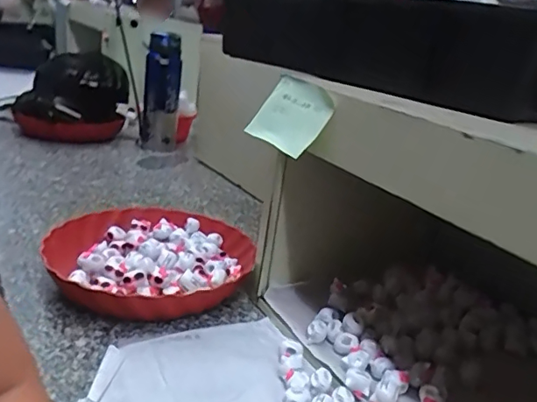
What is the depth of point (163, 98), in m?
1.16
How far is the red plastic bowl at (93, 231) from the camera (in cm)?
62.2
